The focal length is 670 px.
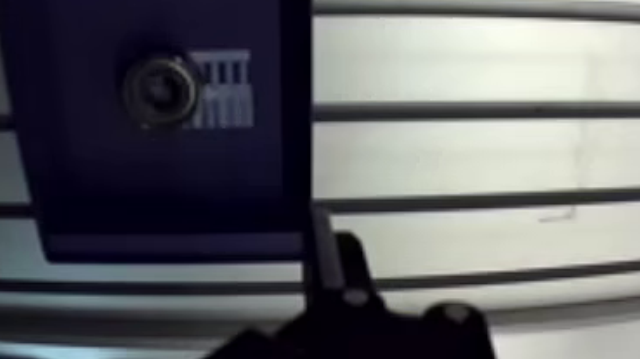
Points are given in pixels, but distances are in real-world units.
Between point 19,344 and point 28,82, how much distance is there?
0.162 metres

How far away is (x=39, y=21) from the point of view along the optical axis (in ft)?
0.857

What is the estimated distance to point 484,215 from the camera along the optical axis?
1.094 feet

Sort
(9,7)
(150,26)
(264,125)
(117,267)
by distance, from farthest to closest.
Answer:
(117,267), (264,125), (150,26), (9,7)

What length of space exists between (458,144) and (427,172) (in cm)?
2.0

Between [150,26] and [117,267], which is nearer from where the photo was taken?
[150,26]

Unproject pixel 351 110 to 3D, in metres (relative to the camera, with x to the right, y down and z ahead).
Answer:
(0.014, -0.032, 0.305)

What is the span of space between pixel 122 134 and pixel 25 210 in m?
0.079

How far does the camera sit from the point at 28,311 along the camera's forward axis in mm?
349

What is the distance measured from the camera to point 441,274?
0.352 meters

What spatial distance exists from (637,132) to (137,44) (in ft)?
0.816

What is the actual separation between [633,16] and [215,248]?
228 millimetres

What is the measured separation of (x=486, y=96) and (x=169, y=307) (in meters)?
0.199

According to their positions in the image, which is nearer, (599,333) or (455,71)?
(455,71)

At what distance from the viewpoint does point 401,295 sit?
356 mm

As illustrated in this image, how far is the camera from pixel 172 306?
350mm

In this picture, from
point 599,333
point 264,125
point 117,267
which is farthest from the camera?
point 599,333

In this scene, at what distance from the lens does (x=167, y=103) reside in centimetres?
28.1

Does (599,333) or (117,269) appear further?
(599,333)

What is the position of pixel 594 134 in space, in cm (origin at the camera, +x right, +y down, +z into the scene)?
(13.9, -2.1, 31.5)

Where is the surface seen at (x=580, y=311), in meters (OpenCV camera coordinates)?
(0.155, 0.079, 0.369)

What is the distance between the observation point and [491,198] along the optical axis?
1.093 ft

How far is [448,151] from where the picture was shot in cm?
31.4
